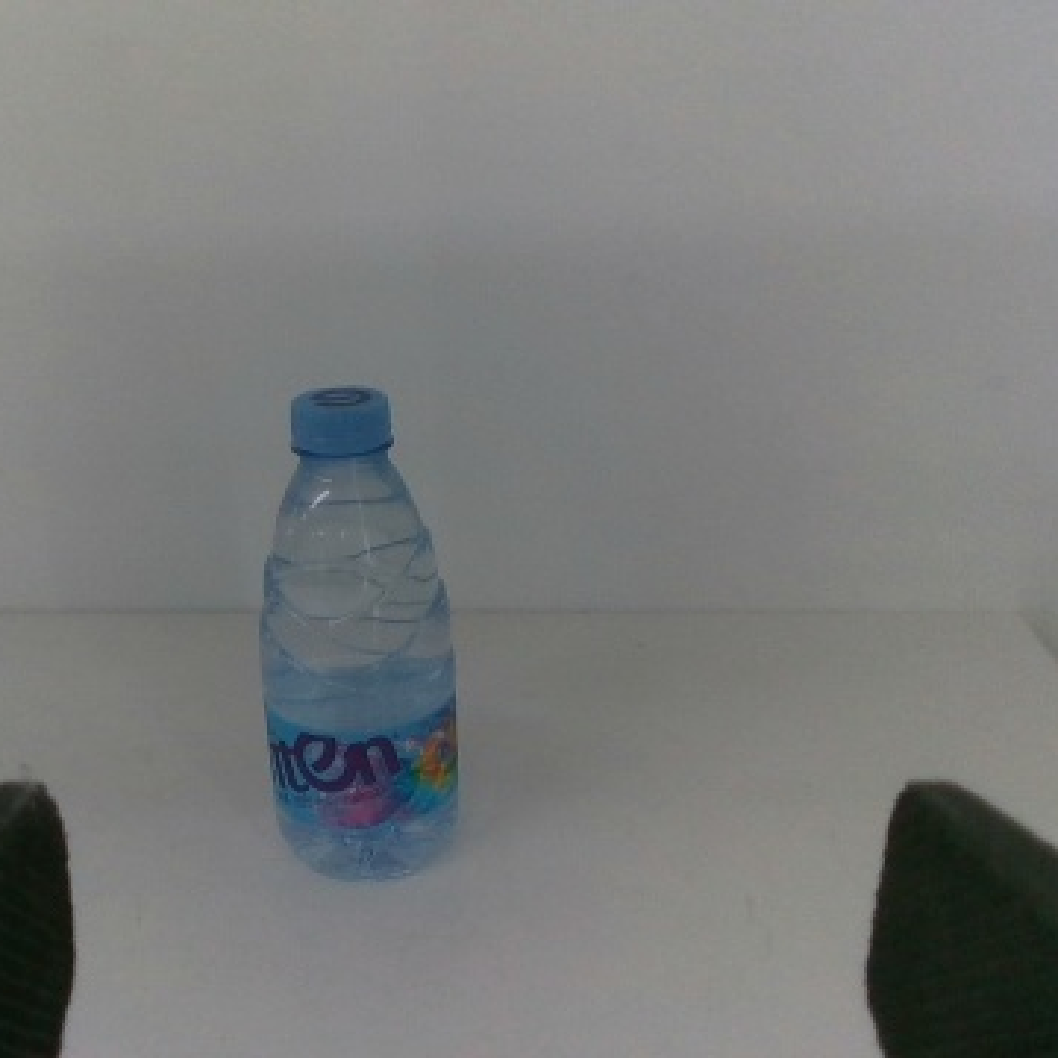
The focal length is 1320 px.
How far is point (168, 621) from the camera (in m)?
0.665
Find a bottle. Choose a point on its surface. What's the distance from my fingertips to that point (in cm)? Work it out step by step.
Where the fingertips would meet: at (466, 894), depth ≈ 11.9 cm
Bottle: at (354, 618), depth ≈ 42.3 cm
Forward = object depth − fingertip depth = 42.3 − 11.9 = 30.4 cm
Right of the fingertips ≈ -1.7 cm
Down from the fingertips ≈ -0.6 cm
Straight-line distance = √(forward² + right² + down²) = √(30.4² + (-1.7)² + (-0.6)²) = 30.5 cm
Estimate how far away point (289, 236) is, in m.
0.595
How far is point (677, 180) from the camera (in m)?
0.567
